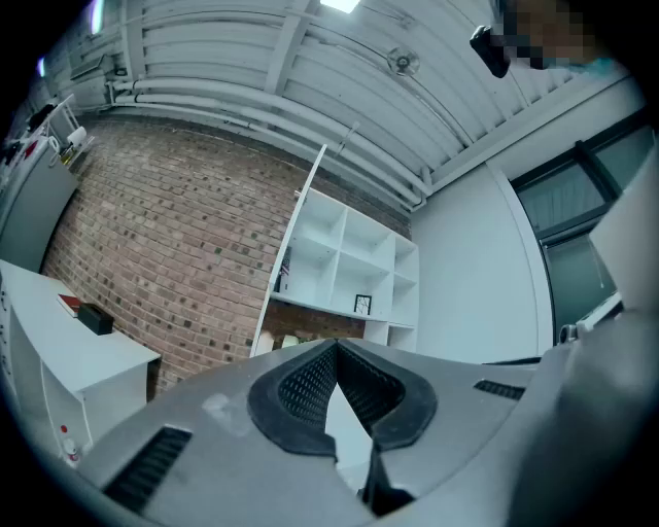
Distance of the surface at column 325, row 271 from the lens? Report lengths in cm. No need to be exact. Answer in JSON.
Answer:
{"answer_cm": 91}
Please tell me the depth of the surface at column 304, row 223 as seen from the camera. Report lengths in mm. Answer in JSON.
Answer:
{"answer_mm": 1046}
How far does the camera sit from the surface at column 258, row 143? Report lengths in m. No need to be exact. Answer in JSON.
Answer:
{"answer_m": 1.13}
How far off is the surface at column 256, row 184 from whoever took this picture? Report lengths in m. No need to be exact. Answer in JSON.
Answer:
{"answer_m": 1.03}
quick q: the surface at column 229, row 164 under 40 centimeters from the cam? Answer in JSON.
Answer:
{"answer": false}
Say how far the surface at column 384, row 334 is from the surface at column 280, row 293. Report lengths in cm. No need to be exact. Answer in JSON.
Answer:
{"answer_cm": 64}
